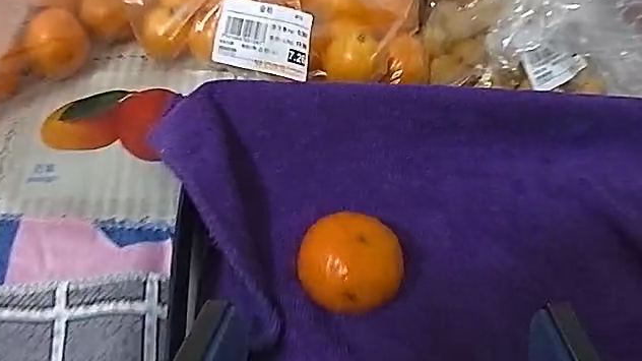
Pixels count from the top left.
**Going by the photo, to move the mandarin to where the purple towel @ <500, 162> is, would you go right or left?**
Right.

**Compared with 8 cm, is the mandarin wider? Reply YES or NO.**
NO.

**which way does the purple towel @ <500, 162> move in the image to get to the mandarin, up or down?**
Down.

